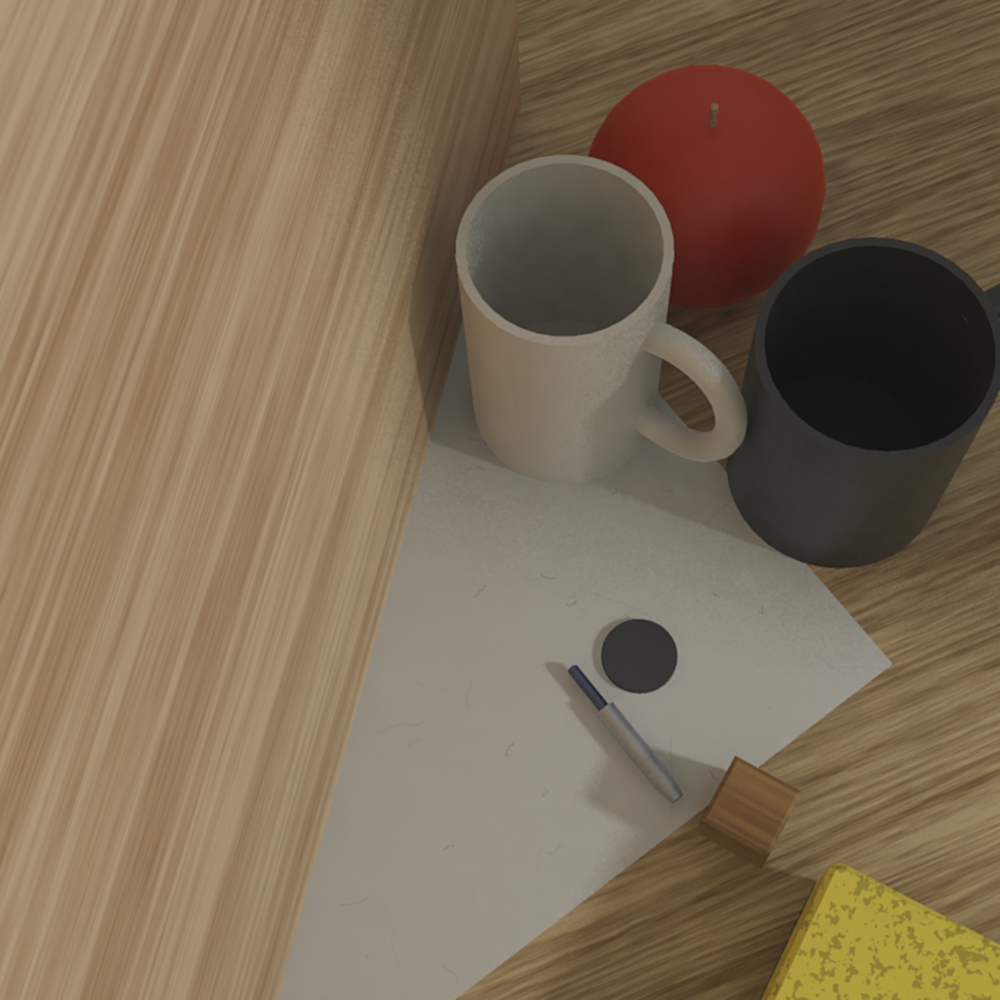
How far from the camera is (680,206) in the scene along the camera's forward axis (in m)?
0.56

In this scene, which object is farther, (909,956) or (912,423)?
(912,423)

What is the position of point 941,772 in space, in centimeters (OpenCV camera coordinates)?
(14.4, 8.9, 55.7)

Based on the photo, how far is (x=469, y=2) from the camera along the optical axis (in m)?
0.52

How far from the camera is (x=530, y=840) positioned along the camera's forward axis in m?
0.55

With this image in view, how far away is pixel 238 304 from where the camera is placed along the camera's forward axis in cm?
34.3

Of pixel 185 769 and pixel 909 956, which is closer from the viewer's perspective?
pixel 185 769

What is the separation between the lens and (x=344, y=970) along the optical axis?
1.772 ft

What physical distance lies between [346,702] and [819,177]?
23.6cm

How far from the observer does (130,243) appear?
0.909 ft

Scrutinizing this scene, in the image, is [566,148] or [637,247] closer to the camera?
[637,247]

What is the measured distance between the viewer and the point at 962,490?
593 mm

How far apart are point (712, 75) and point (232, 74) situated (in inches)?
11.68

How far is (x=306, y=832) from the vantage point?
1.730ft

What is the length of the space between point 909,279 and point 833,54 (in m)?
0.16

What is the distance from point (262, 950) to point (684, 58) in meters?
0.37

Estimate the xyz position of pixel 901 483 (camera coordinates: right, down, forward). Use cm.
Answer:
(12.1, -0.5, 51.3)
